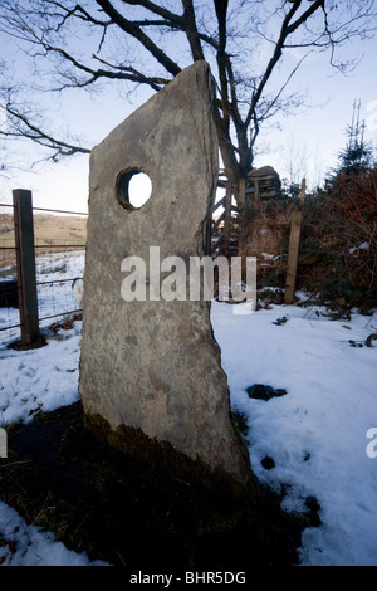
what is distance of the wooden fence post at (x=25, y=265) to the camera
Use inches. 100.3 in
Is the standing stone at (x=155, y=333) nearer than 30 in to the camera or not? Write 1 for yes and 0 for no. 0
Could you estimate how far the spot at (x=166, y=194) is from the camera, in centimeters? 118.2 cm
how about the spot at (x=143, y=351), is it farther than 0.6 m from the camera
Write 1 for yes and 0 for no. 1
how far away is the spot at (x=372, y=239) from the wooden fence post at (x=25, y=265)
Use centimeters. 310.0 cm
